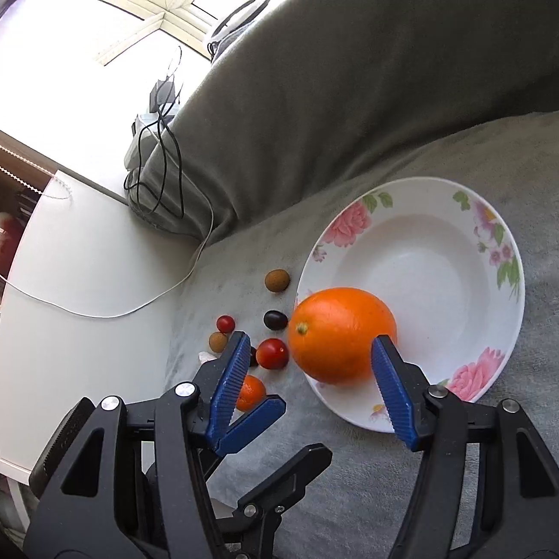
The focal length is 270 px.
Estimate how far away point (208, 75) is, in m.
0.209
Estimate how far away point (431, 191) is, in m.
0.176
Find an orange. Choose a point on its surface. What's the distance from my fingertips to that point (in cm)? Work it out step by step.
Where the fingertips would meet: at (309, 344), depth ~ 12.9 cm
Orange: at (340, 336), depth ~ 13.9 cm
Forward = object depth - fingertip depth = 13.9 - 12.9 = 1.0 cm
Right of the fingertips ~ 1.7 cm
Down from the fingertips ~ -0.2 cm
Total distance = sqrt(forward**2 + right**2 + down**2) = sqrt(1.0**2 + 1.7**2 + (-0.2)**2) = 2.0 cm
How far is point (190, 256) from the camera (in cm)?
56.2
